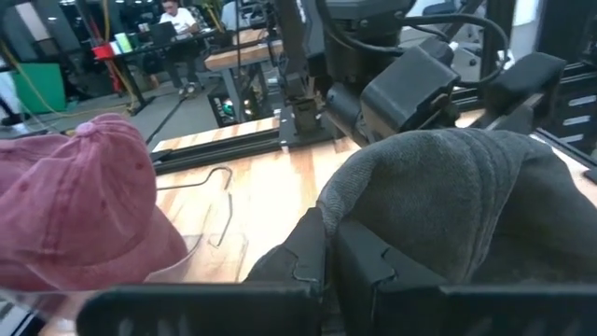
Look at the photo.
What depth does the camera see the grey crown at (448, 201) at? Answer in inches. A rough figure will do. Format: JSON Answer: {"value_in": 4}
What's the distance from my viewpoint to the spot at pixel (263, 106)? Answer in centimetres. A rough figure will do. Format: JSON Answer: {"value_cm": 259}
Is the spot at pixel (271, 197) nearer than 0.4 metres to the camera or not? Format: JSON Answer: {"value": false}
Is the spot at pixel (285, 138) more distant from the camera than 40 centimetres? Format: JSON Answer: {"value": true}
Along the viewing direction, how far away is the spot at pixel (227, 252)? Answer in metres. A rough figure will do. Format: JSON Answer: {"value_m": 0.41}
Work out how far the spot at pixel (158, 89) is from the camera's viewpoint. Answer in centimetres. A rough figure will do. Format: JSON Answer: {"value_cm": 443}
